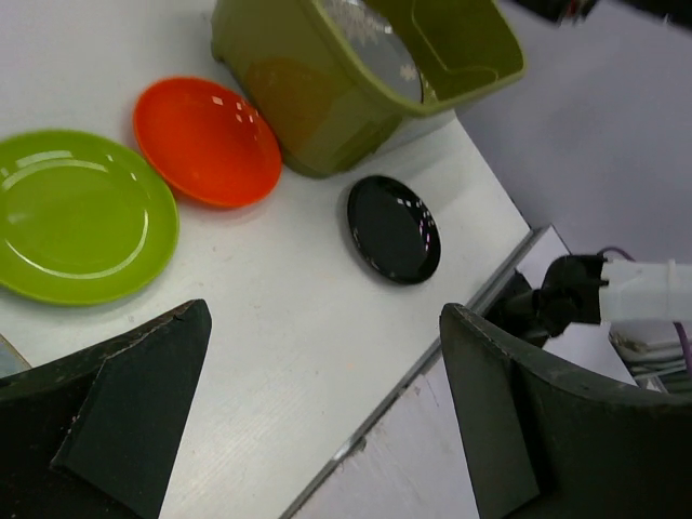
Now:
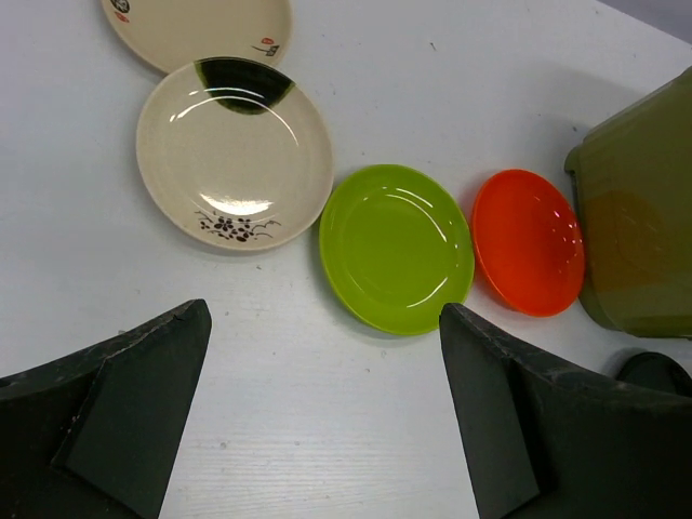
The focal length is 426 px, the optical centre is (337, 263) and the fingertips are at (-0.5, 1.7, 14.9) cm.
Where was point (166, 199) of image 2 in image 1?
out of view
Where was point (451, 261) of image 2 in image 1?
[139, 194]
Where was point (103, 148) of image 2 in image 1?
out of view
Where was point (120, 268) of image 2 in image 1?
out of view
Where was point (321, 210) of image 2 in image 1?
out of view
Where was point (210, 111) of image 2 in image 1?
out of view
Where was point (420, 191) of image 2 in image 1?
[67, 146]
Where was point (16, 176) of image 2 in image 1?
out of view
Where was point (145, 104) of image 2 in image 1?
out of view
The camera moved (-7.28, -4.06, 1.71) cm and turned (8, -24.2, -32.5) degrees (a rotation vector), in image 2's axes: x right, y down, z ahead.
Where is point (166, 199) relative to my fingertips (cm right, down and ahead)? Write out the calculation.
In image 1: out of view, so can't triangulate
Depth by eye ≈ 30.6 cm
Right of the camera ≈ -12.4 cm
Down from the camera ≈ -4.7 cm
Offset = (right, down, depth) − fingertips = (-12.4, -4.7, 30.6) − (-0.5, 1.7, 14.9) = (-11.9, -6.4, 15.7) cm
Would the fingertips close on that exact spot? no
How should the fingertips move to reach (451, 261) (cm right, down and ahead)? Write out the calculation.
In image 1: (139, 194)
Lens distortion: small
With the camera's turn undone = (139, 194) rotated by (-8, 24.2, 32.5) degrees = (369, 216)
Disparity in x = 369 − 451 = -82 px
Pixels from centre = 369 − 337 = 32 px
Depth = (focal length × move right − pixels from centre × move ahead) ÷ disparity = (426 × (-7.28) − 32 × 1.71) ÷ (-82) = (-3101.28 − 54.72) ÷ (-82) = -3156 ÷ (-82) = 38.5 cm
Right of the camera = (x − centre x) × depth ÷ focal length = (451 − 337) × 38.5 ÷ 426 = 10.3 cm
Down from the camera = (y − centre y) × depth ÷ focal length = (261 − 263) × 38.5 ÷ 426 = -0.2 cm
Offset = (right, down, depth) − fingertips = (10.3, -0.2, 38.5) − (-0.5, 1.7, 14.9) = (10.8, -1.9, 23.6) cm
Would the fingertips close on that exact spot? no
